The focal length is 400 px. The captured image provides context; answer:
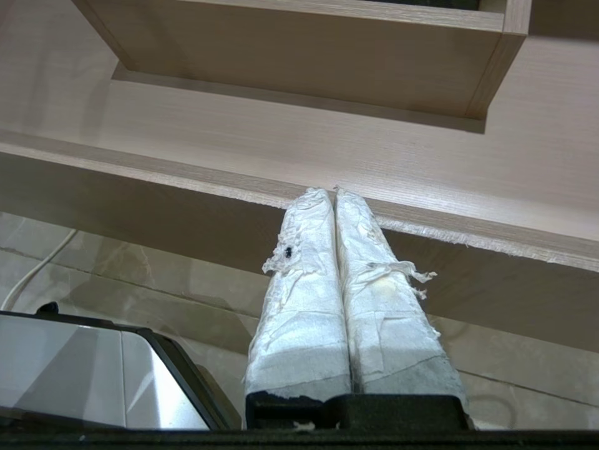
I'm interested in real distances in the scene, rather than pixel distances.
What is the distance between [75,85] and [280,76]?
269 mm

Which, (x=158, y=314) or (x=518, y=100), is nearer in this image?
(x=518, y=100)

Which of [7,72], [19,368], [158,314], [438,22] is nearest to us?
[438,22]

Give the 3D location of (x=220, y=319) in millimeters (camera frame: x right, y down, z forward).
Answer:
(-127, 151, 641)

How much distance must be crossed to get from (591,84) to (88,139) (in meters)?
0.557

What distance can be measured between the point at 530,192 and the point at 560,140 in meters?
0.065

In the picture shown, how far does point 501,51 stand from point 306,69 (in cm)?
18.0

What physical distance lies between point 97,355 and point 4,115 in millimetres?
334

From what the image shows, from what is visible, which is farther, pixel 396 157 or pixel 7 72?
pixel 7 72

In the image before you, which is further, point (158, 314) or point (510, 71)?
point (158, 314)

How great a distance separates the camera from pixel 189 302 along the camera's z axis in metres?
0.656

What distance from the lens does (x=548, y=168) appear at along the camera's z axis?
1.289ft

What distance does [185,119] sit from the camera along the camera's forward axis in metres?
0.464

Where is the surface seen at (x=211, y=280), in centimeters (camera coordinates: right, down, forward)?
(-14.7, 9.2, 66.4)

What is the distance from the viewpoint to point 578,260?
0.158 meters

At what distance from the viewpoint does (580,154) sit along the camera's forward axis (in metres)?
0.393

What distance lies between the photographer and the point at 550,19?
44.3cm

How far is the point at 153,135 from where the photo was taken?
462 millimetres

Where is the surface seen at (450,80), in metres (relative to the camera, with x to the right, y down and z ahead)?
(0.141, -0.134, 0.374)

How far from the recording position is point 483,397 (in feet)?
1.834

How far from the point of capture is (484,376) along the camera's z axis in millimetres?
568

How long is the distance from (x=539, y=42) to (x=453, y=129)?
0.145m

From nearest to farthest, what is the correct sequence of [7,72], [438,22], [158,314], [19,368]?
1. [438,22]
2. [19,368]
3. [7,72]
4. [158,314]
